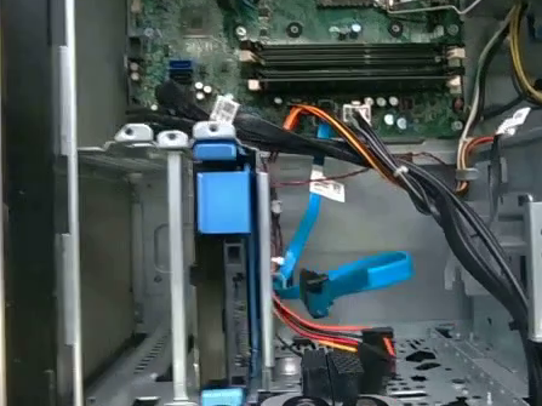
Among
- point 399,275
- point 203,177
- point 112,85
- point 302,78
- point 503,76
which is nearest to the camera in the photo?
point 399,275

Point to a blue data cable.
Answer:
(354, 274)

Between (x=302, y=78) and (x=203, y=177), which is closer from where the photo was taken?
(x=203, y=177)

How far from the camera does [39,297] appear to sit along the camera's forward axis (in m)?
0.192

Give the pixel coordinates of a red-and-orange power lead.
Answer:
(336,342)

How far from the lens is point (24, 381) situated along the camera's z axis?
0.191m

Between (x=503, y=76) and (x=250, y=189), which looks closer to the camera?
(x=250, y=189)

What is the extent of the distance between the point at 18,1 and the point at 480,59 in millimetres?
296

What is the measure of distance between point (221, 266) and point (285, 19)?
0.213m

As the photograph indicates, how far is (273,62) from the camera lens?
0.339 m

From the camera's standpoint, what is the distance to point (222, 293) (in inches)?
8.35

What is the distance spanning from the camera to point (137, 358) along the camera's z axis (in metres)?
0.282

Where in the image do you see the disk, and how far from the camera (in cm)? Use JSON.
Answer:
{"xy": [237, 304], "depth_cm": 21.3}

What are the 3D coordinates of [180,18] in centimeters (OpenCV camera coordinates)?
(-6.6, -13.3, 34.7)

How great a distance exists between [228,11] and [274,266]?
0.189m

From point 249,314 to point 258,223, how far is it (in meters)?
0.041

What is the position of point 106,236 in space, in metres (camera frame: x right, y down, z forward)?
(-0.102, 0.021, 0.304)

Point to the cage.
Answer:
(170,256)

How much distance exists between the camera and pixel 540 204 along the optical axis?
7.92 inches

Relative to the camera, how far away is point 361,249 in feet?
1.199

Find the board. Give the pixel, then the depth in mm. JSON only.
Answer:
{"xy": [312, 13], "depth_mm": 347}

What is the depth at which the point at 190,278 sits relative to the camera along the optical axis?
0.212 m
